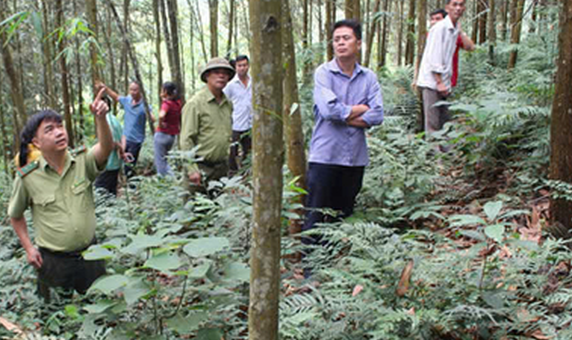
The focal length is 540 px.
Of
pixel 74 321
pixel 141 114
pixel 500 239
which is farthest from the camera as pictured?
pixel 141 114

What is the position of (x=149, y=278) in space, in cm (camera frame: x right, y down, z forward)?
(-57, 46, 221)

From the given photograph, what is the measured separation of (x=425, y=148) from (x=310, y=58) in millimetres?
4998

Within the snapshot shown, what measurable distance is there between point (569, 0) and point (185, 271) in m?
2.53

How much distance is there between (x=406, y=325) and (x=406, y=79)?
8.71 meters

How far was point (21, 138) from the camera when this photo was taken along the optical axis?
3266mm

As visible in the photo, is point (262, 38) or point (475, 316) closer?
point (262, 38)

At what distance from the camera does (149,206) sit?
17.4ft

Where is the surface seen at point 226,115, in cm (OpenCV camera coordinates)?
(-59, -53, 526)

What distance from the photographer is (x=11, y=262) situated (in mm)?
4189

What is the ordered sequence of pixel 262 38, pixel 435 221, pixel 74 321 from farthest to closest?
pixel 435 221 > pixel 74 321 > pixel 262 38

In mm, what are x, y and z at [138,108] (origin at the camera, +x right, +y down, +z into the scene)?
(-2125, -892, 7578)

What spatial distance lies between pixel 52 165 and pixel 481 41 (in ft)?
31.5

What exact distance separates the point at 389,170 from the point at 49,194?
3.06 metres

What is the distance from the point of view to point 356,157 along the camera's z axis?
4.04 m

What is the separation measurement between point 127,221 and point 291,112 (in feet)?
5.01

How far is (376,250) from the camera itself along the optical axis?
2.94m

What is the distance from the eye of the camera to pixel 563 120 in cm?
325

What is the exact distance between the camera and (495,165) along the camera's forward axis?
18.1ft

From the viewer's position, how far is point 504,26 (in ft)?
39.1

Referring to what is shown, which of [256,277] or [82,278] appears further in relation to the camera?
[82,278]

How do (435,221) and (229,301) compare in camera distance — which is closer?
(229,301)

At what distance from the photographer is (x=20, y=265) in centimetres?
422
